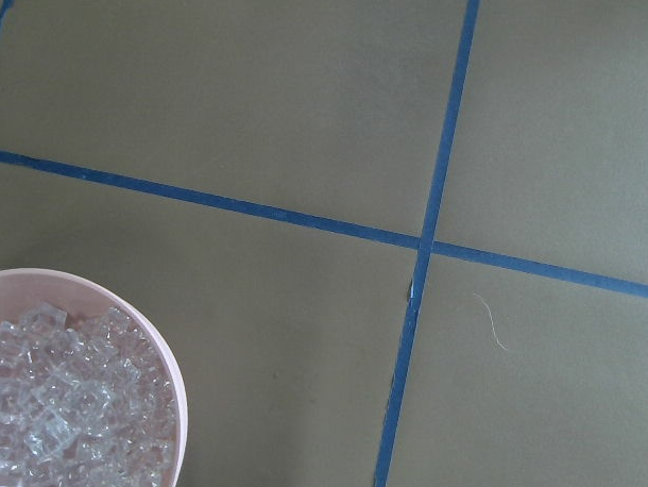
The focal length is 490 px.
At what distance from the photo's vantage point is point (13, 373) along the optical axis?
1.141 ft

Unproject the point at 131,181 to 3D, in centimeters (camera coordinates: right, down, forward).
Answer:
(-16.1, -5.2, 40.9)

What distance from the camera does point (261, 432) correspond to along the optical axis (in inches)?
14.97

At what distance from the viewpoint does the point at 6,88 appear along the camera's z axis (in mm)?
422

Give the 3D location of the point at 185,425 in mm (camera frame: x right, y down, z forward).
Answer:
(-88, 115, 310)

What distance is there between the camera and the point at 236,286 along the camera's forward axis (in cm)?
39.6

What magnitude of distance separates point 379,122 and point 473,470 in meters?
0.284

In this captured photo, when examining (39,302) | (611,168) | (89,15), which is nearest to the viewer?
(39,302)

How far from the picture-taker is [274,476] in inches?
14.79

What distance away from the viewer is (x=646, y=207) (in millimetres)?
397

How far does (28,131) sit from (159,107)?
114 mm

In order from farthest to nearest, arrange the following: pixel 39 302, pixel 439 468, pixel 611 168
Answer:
pixel 611 168 → pixel 439 468 → pixel 39 302

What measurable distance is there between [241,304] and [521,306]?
0.728ft

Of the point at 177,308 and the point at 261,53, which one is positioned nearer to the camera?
the point at 177,308

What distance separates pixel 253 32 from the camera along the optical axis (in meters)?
0.424

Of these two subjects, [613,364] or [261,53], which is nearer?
[613,364]

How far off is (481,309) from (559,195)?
11.4cm

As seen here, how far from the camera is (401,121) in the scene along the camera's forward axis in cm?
41.1

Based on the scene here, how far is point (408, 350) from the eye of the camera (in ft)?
1.267

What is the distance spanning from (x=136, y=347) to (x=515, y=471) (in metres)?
0.298

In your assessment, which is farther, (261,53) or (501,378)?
(261,53)

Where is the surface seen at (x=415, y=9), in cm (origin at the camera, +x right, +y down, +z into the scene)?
(7.9, -20.2, 42.4)

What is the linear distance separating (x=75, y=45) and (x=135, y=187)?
0.461ft
